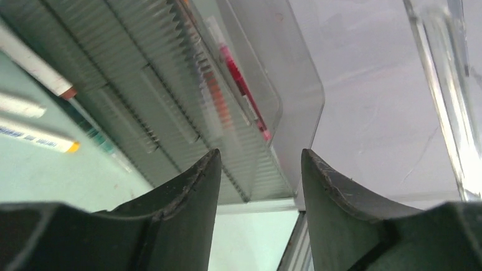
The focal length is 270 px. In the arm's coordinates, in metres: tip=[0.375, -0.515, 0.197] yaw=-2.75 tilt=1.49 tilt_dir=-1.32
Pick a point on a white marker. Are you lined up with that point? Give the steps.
White marker: at (15, 130)
Where the gripper would land if lowered straight down: (83, 197)
Error right in the image ≈ -0.065 m
Error up in the image ≈ 0.033 m
Image right, in the arm's axes = (cos(yaw), sin(yaw)) = (cos(-2.75), sin(-2.75)) = (-0.924, -0.382)
Image up, in the arm's axes = (-sin(yaw), cos(yaw)) = (0.382, -0.924)
Move = error right × image right + error up × image up = -0.065 × (-0.924, -0.382) + 0.033 × (0.382, -0.924) = (0.073, -0.006) m
Goal = tip + move = (0.375, -0.515) + (0.073, -0.006) = (0.448, -0.521) m
Distance to move = √(0.073² + (-0.006)²) = 0.073 m
Lined up (within 0.02 m)? 0.073 ≥ 0.02, so no
